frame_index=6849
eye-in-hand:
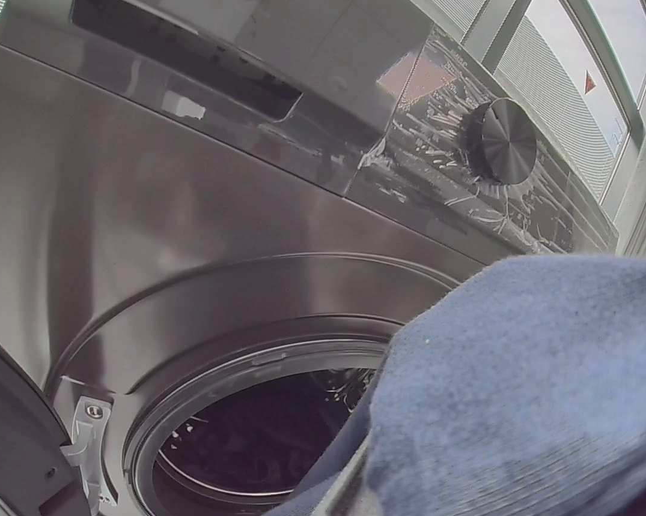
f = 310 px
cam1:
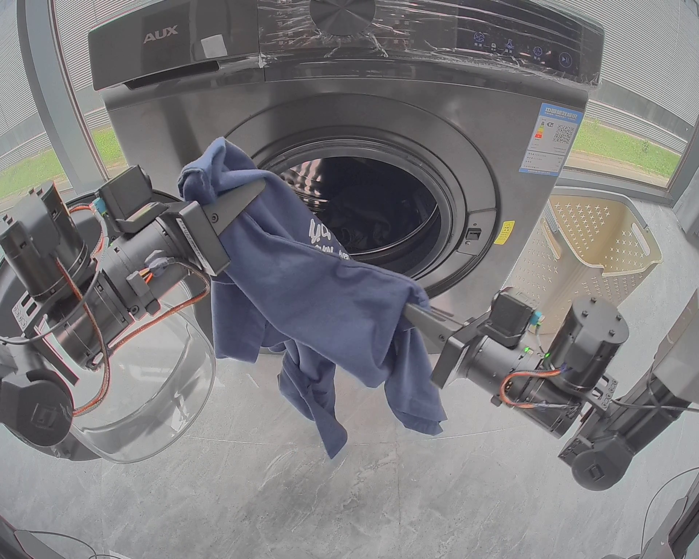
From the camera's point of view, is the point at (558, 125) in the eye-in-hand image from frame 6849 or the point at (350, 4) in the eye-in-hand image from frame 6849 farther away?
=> point at (558, 125) in the eye-in-hand image from frame 6849
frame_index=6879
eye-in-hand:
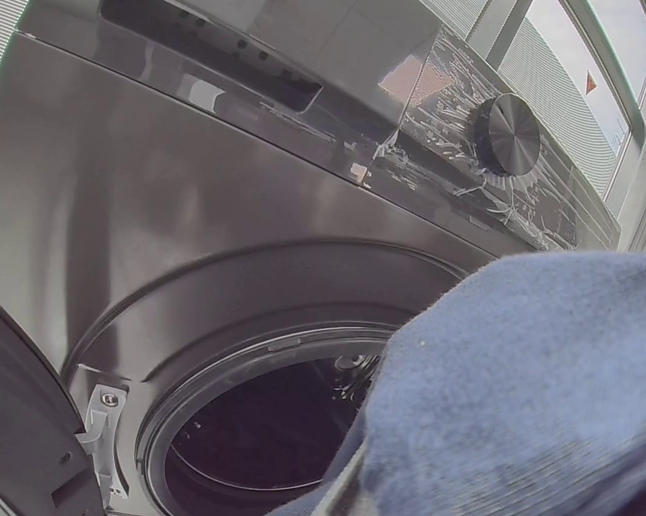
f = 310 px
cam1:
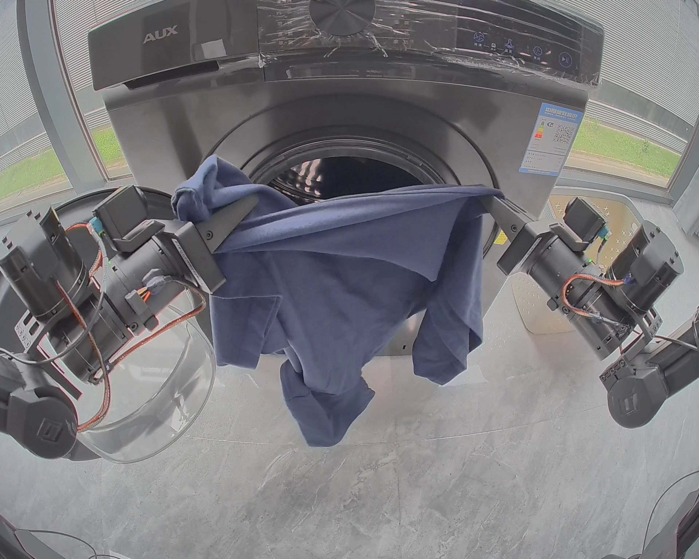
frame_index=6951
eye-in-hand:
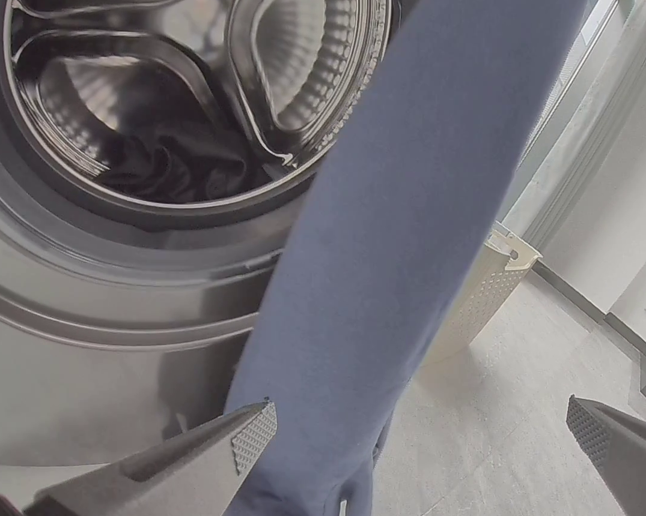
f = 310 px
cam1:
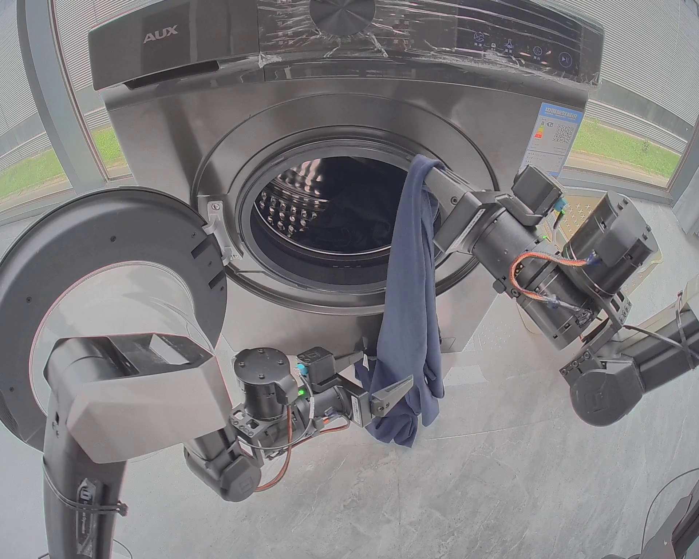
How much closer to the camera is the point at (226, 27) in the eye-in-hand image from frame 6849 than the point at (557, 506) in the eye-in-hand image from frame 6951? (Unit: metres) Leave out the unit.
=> 0.298
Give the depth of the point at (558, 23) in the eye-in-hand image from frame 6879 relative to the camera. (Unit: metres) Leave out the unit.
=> 0.899
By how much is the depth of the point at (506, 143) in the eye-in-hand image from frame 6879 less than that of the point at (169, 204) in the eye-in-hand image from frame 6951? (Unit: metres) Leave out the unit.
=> 0.091
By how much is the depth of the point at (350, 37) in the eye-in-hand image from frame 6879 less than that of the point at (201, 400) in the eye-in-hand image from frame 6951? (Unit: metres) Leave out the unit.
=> 0.187
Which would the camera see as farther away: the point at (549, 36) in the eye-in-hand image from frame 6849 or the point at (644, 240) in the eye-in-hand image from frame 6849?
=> point at (644, 240) in the eye-in-hand image from frame 6849
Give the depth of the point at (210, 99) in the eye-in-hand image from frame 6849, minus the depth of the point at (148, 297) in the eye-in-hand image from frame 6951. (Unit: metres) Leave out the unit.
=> -0.094
